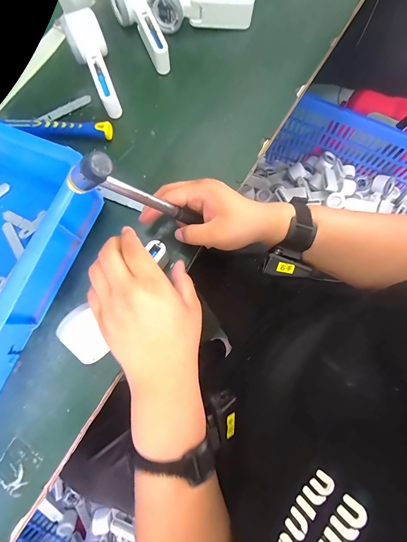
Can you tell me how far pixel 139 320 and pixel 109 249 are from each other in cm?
8.0

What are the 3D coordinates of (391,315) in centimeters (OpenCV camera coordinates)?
(18.6, 4.5, 26.2)

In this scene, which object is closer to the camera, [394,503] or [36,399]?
[394,503]

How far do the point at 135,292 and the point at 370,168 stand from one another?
1.033m

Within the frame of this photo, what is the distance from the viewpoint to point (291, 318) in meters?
0.398

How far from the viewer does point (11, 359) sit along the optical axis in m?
0.333

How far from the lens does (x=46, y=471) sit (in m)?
0.315

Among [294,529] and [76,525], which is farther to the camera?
[76,525]

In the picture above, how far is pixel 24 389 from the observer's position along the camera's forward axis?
339mm

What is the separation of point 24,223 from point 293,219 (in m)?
0.371

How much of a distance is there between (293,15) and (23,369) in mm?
734

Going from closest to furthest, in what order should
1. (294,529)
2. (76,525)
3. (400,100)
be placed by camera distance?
1. (294,529)
2. (400,100)
3. (76,525)

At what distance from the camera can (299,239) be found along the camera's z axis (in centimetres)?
33.4

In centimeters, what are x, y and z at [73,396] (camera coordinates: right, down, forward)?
(-16.5, 16.1, 33.2)

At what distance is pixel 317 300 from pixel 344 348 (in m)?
0.091

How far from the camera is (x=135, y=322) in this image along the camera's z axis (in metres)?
0.235

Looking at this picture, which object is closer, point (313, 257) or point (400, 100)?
point (313, 257)

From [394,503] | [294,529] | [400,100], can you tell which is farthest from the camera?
[400,100]

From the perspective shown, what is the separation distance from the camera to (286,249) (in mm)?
348

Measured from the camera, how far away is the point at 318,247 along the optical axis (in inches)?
13.61

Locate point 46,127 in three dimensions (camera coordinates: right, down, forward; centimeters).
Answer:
(-23.8, -21.8, 40.9)

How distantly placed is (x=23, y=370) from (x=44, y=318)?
0.071m

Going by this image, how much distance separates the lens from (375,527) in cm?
16.1
